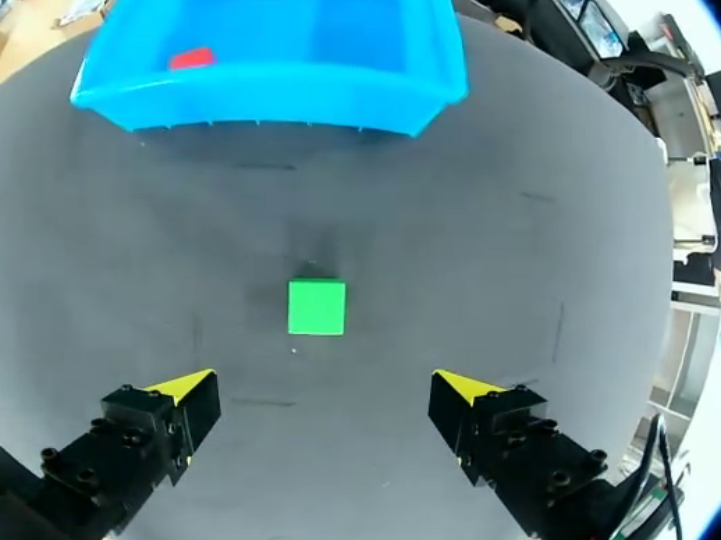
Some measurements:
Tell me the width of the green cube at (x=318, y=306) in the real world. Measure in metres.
0.031m.
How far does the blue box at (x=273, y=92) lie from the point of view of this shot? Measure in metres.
0.131m.
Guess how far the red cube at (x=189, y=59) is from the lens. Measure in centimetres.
13.7cm.
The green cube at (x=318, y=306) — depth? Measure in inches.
6.1in.
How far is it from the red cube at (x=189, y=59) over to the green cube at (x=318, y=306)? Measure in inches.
7.1in.
